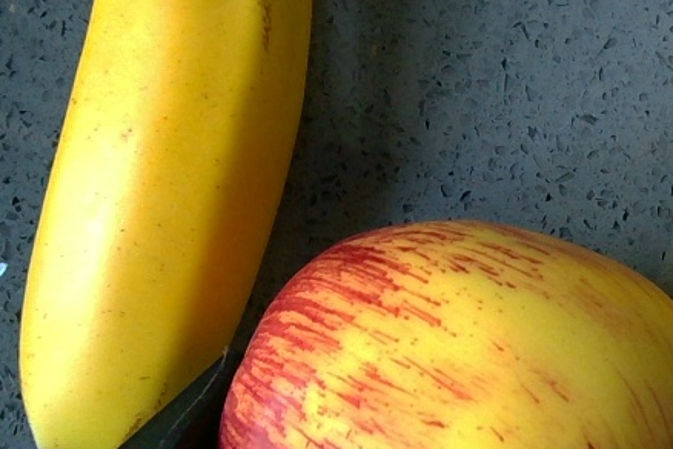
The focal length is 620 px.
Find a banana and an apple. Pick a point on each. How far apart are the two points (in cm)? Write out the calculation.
Banana: pixel (169, 165), depth: about 9.3 cm
Apple: pixel (470, 411), depth: about 6.3 cm
Difference in the image plane: about 5.1 cm
Depth difference = 9.3 - 6.3 = 3.0 cm
Distance = sqrt(difference in the image plane^2 + depth difference^2) = sqrt(5.1^2 + 3.0^2) = 5.9 cm
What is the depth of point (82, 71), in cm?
9.6
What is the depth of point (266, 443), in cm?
6.9
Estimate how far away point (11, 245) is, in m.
0.126
